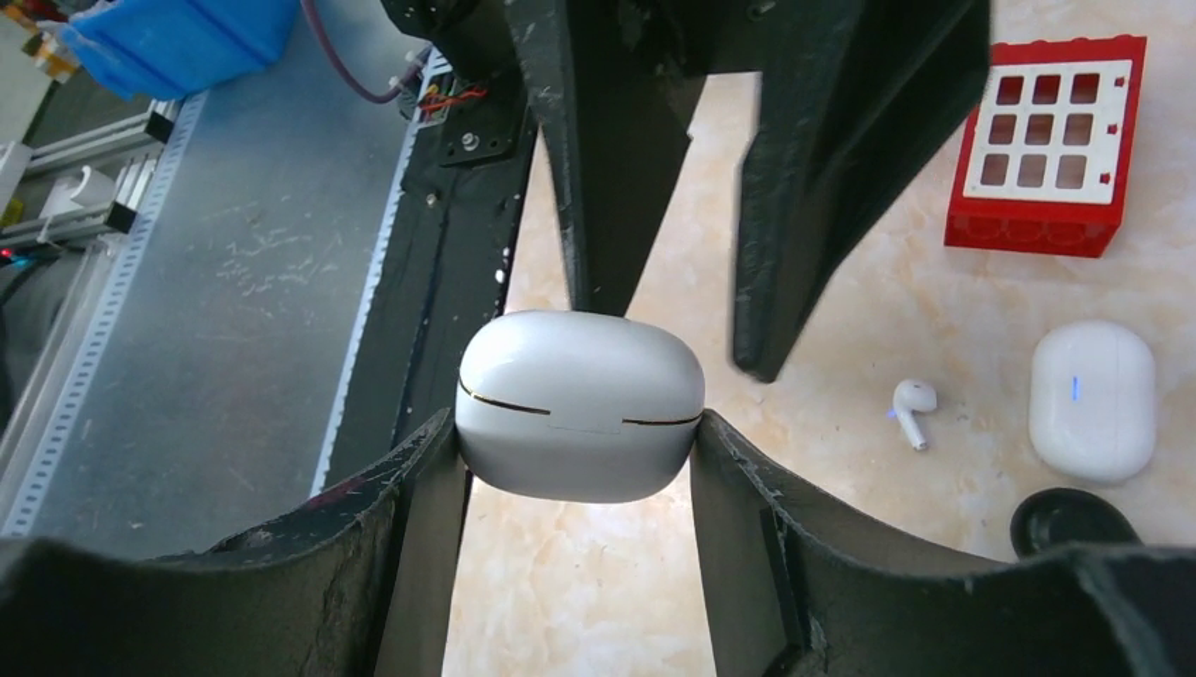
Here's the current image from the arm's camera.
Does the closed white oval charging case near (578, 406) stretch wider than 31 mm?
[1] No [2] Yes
2
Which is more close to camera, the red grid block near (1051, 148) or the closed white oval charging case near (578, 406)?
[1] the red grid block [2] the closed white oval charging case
2
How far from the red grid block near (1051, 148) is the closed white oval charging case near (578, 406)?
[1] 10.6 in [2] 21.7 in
1
